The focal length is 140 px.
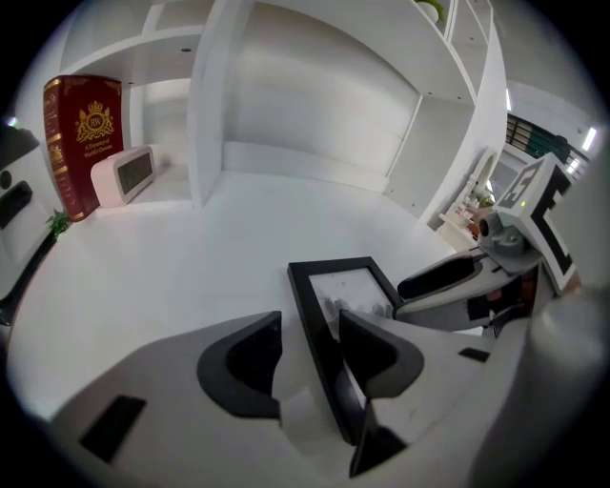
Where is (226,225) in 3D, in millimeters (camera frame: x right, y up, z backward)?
(-107, 23, -174)

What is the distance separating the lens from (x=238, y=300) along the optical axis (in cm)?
11.0

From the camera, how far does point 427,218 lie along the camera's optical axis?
510 mm

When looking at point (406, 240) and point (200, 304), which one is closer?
point (200, 304)

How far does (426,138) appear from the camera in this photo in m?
0.403

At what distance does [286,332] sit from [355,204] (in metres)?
0.355

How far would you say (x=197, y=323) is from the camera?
85 mm

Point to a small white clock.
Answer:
(129,173)

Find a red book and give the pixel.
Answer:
(84,142)

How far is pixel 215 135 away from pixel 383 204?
533 millimetres

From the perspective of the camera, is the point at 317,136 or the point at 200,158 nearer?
the point at 200,158

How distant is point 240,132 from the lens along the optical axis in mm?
342

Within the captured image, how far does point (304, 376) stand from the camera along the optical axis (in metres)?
0.079

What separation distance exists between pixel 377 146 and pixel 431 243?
1.441 ft

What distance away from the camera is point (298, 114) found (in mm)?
358

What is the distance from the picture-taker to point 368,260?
0.594 feet

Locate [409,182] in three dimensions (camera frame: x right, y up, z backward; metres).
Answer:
(0.430, 0.256, -0.514)

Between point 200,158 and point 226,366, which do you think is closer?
point 226,366

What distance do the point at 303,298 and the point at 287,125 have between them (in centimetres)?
48.6
